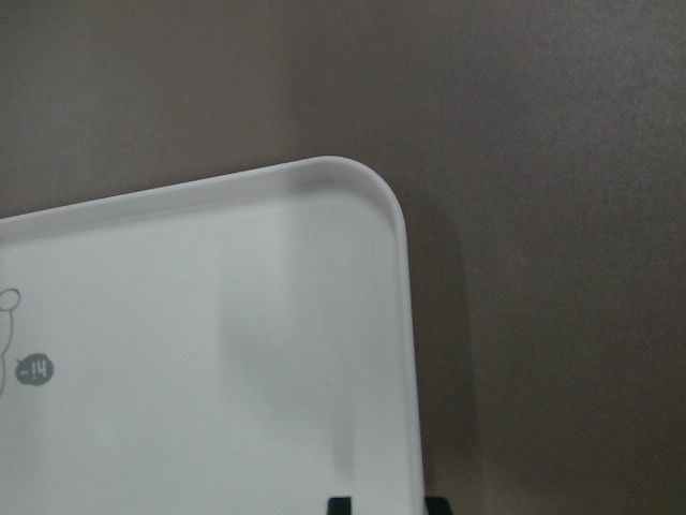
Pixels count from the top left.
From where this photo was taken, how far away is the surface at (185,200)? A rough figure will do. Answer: 23 cm.
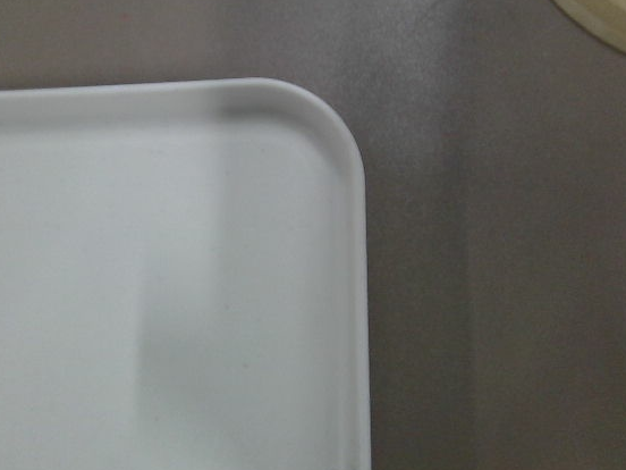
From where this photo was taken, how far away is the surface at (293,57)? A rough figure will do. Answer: 19 cm.
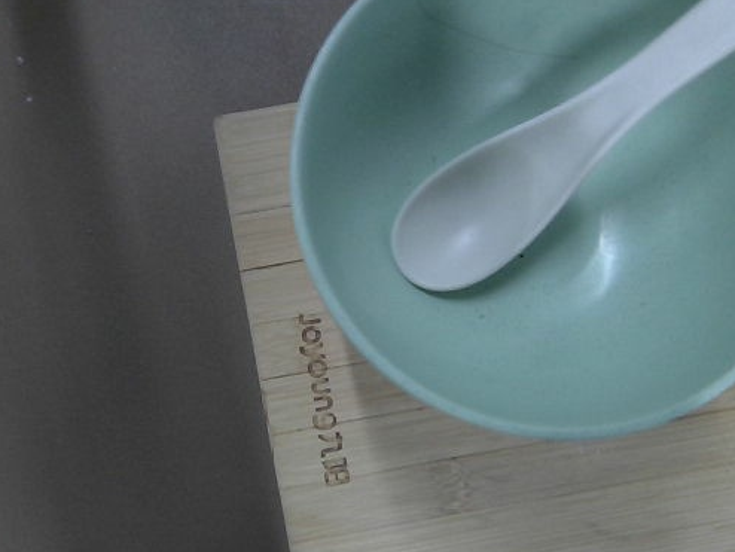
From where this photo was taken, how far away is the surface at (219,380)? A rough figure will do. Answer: 29 cm.
